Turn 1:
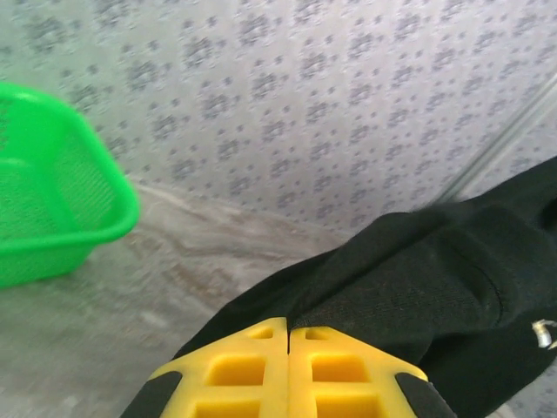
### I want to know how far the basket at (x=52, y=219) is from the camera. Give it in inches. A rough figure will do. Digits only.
16

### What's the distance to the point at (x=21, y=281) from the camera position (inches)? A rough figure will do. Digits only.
13

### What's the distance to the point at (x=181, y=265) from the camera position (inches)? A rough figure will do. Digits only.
19

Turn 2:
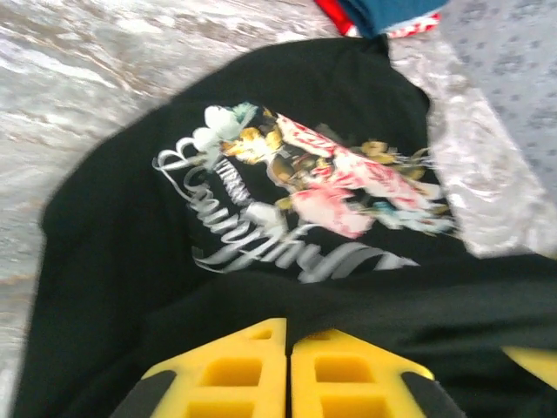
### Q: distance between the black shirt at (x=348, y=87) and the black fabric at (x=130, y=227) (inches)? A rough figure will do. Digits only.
11

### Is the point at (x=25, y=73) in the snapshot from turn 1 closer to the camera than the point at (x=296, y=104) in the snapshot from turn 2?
No

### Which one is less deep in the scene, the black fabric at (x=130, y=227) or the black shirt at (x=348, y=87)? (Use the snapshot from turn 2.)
black fabric

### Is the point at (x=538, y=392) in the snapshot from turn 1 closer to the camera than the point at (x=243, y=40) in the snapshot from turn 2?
No

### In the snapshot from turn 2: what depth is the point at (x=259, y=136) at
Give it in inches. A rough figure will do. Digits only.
10

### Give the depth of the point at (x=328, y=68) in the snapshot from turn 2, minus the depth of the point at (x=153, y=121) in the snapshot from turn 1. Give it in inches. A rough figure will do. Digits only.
-5

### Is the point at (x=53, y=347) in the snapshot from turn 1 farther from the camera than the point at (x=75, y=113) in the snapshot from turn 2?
Yes

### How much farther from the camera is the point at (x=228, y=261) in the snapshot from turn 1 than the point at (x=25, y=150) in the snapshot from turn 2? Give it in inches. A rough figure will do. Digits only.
12

